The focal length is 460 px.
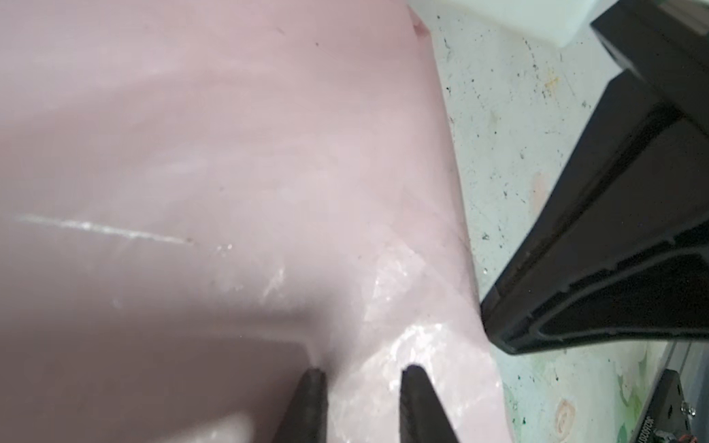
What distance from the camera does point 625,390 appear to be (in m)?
0.407

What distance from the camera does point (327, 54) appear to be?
0.093 meters

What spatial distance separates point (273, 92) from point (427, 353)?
73 millimetres

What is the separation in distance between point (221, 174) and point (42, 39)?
3.2cm

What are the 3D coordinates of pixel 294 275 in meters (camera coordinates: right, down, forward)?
(-0.012, 0.009, 0.096)

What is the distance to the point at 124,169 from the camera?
70mm

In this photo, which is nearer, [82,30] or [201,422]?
[82,30]

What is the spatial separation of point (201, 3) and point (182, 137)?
22mm

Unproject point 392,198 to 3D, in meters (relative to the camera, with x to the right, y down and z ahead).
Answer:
(0.009, -0.006, 0.112)

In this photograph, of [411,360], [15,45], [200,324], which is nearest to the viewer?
[15,45]

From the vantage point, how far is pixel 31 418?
6.9cm

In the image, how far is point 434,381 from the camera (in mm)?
124

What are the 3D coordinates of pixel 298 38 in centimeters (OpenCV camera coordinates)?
(-1.1, -3.4, 8.7)

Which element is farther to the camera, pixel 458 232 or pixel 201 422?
pixel 458 232

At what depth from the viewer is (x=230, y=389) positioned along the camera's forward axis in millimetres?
89

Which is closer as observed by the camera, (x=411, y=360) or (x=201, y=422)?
(x=201, y=422)

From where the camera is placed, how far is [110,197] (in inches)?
2.76

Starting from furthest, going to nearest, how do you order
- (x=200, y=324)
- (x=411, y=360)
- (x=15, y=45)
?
(x=411, y=360) > (x=200, y=324) > (x=15, y=45)

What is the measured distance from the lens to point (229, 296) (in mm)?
87

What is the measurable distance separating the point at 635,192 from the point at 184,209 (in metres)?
0.095

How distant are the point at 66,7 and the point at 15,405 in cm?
5.1

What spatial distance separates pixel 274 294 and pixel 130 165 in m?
0.036

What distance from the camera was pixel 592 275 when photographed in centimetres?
11.6
